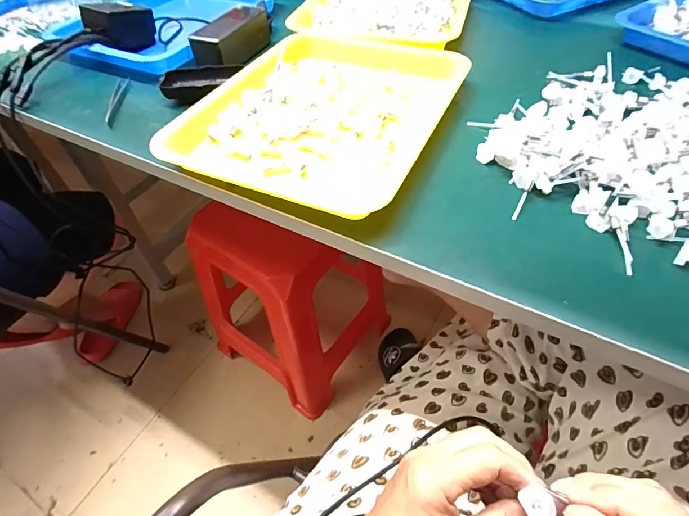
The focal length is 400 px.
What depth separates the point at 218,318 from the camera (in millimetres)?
939

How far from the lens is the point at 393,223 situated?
13.92 inches

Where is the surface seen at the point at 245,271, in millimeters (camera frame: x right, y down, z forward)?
(-178, 24, 715)

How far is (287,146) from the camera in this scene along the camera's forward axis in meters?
0.434

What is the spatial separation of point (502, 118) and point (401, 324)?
2.497 feet

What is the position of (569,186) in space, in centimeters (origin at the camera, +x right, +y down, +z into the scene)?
(21.3, -6.8, 37.6)

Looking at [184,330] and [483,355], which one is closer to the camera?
[483,355]

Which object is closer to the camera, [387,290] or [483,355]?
[483,355]

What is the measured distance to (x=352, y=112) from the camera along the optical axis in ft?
1.528

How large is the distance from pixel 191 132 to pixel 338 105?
0.171 m

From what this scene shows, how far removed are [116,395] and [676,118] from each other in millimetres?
1231

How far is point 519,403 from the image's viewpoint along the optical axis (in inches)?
18.46

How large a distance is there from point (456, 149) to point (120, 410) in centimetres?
104.0

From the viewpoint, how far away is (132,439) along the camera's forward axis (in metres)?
0.969

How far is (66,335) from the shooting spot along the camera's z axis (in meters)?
1.107

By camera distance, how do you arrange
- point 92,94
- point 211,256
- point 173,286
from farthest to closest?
point 173,286 > point 211,256 > point 92,94

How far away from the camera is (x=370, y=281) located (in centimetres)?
94.2

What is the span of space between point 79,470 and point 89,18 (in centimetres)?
95.0

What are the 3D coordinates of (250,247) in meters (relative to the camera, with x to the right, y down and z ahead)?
(-0.164, -0.019, 0.696)

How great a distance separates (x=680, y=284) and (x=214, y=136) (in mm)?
456

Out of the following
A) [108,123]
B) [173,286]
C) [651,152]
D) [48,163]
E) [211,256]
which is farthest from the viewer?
[173,286]

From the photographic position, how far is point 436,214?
358 millimetres

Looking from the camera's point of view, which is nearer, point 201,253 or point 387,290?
point 201,253
